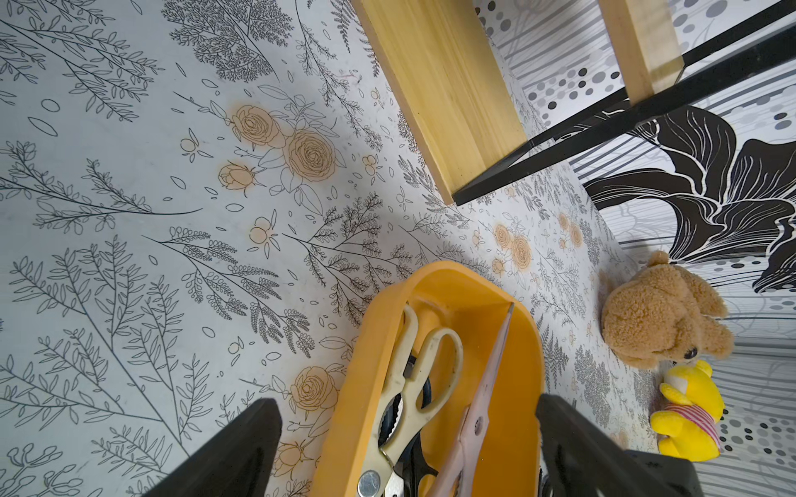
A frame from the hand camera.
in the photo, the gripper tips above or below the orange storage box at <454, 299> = below
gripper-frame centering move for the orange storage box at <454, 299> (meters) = right 0.047, then down 0.062
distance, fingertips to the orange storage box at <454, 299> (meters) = 0.163
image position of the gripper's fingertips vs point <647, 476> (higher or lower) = higher
